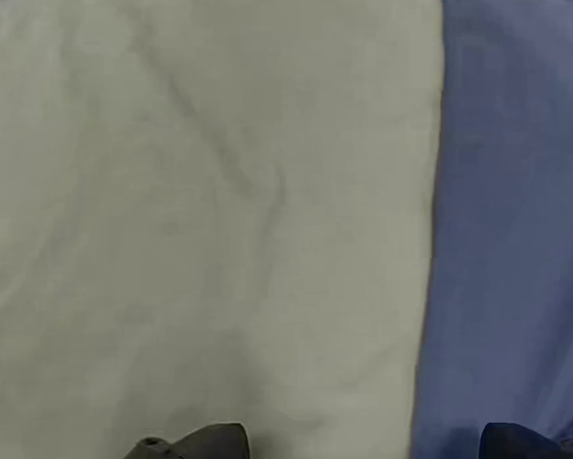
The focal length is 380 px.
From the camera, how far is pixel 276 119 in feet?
0.555

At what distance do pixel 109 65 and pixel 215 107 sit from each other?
0.300ft

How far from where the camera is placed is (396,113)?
0.550ft

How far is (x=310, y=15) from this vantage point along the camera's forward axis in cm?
21.6

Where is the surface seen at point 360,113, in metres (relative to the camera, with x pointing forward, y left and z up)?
(0.168, -0.033, 0.054)

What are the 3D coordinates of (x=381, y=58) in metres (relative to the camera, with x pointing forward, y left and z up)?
(0.188, -0.048, 0.094)

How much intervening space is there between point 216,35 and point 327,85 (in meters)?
0.085

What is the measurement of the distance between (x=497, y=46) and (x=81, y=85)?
0.840 feet

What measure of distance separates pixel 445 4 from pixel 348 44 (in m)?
0.099

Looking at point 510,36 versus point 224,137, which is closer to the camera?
point 224,137

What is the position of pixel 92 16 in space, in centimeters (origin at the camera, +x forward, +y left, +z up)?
(25.2, 16.1, 16.9)

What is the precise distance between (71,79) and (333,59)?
16.0cm

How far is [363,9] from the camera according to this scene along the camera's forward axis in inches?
8.61

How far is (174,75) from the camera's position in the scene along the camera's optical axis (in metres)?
0.192

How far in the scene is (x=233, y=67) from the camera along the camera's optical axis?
0.190 metres

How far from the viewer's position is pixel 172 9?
0.236 meters

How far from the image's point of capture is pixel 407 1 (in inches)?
8.85

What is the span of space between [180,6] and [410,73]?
0.558ft

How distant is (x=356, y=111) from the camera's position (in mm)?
169
